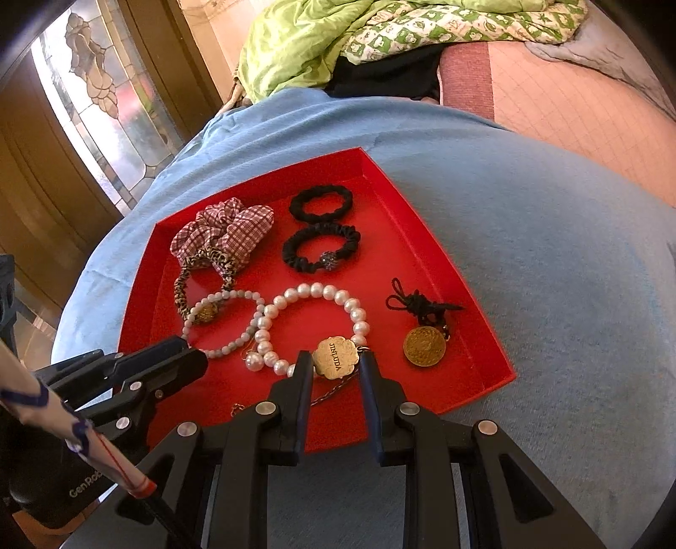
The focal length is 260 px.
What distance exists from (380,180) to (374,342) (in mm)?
138

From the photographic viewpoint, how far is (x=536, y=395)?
107 millimetres

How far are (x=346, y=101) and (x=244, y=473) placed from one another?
1.558 feet

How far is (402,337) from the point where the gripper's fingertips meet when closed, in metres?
0.04

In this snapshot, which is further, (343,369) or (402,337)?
(402,337)

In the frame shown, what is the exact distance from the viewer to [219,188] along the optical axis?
0.959 feet

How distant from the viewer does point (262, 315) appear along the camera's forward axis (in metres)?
0.17

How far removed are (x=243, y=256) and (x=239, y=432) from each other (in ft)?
0.51

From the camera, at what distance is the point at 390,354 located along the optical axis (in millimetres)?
144

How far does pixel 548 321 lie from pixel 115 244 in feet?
1.77

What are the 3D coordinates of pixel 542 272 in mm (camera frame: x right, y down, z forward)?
(159, -14, 150)

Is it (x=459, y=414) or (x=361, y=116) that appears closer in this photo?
(x=459, y=414)

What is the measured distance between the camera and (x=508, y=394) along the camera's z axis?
0.11 metres

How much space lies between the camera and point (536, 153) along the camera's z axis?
0.806 feet

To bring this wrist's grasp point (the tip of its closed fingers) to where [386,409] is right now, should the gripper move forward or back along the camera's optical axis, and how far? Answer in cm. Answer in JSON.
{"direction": "back", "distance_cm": 5.0}

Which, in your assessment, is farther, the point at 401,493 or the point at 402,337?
the point at 402,337

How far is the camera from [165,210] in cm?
29.6

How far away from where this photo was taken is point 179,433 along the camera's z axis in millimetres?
61

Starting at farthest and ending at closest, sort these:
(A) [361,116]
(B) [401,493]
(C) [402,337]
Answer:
(A) [361,116], (C) [402,337], (B) [401,493]

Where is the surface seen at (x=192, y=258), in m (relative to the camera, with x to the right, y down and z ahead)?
(-0.117, -0.027, 0.191)

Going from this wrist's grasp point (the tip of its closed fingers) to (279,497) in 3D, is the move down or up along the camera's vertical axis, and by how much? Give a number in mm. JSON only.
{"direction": "down", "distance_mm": 77}

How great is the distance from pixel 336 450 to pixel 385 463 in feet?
0.21

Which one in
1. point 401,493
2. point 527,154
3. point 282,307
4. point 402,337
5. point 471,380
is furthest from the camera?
point 527,154

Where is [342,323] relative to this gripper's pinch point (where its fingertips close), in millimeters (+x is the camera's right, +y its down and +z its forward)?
(4, -16, 32)

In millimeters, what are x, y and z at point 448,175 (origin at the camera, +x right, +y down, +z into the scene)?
(122, -122, 236)

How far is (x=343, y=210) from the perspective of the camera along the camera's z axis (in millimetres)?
216

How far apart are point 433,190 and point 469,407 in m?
0.20
